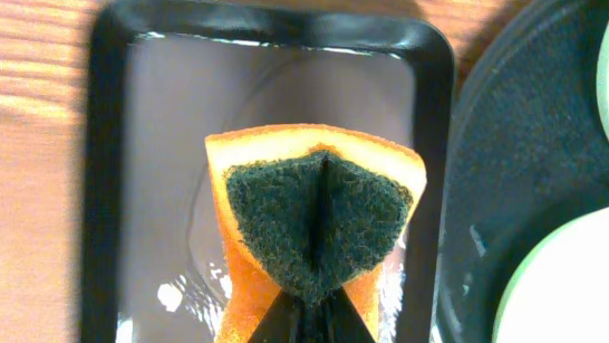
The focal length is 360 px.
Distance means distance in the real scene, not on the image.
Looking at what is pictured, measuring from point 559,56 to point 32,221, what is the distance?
341 mm

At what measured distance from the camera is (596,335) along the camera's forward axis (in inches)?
9.14

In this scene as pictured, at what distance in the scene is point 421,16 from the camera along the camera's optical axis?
0.738ft

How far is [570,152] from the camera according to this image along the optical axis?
228mm

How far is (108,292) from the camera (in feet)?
0.69

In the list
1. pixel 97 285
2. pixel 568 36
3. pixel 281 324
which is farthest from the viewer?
pixel 568 36

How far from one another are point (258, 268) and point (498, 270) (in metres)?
0.20

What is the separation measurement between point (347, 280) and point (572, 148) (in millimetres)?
222

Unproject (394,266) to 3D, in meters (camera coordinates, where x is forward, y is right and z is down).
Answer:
(0.229, 0.057, 0.060)

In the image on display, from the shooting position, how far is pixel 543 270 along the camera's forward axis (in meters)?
0.22

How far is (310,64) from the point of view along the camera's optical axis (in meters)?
0.22

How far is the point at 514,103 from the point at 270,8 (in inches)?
6.32

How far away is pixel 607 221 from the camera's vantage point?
22.1 centimetres

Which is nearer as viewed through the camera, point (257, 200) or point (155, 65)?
point (257, 200)

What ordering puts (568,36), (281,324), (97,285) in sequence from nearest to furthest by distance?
(281,324)
(97,285)
(568,36)

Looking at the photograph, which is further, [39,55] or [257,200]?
[39,55]

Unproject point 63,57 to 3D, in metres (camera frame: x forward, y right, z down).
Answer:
(0.217, -0.144, -0.068)

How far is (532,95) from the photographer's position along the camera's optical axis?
225 millimetres

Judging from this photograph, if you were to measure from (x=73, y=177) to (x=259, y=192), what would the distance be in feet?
0.62

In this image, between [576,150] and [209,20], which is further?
[576,150]

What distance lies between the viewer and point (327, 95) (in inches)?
8.74

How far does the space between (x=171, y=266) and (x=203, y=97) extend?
0.10 meters

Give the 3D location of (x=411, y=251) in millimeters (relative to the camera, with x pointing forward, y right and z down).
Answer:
(221, 65, 49)
